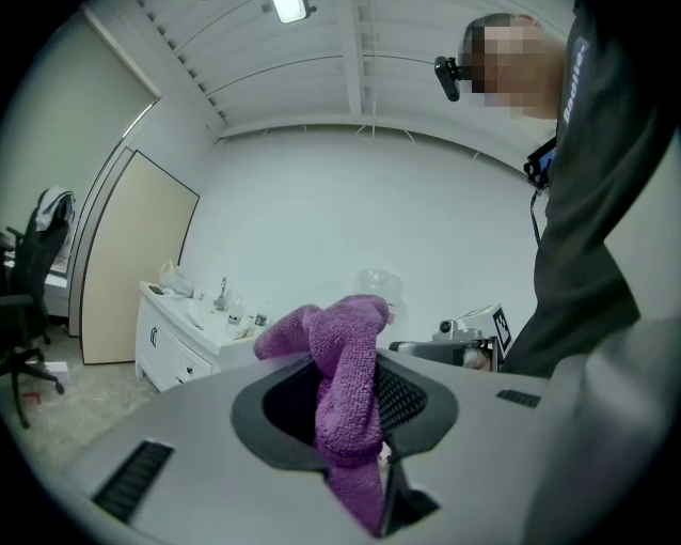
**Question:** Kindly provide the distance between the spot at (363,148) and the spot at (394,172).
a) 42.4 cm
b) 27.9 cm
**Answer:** a

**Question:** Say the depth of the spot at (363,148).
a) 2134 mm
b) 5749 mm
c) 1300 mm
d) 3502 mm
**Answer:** c

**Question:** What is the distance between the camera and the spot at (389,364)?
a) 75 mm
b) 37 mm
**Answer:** a

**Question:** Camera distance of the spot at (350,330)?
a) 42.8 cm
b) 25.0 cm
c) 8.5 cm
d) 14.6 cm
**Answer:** c

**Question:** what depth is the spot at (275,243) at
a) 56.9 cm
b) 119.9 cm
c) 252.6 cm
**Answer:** b

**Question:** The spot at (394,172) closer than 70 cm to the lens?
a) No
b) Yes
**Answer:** a

